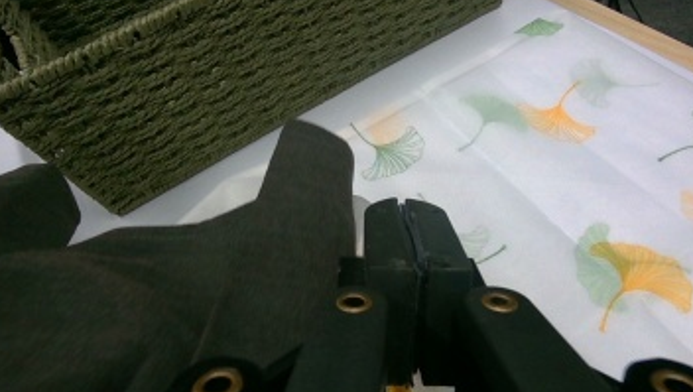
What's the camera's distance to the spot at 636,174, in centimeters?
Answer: 26.4 centimeters.
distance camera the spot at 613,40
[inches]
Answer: 13.1 inches.
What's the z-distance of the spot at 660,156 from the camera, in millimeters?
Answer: 269 millimeters.
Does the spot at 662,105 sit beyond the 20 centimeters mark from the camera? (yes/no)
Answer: Yes.
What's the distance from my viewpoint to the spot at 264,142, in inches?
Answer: 13.3 inches.
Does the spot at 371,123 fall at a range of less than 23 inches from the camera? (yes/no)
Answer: Yes.
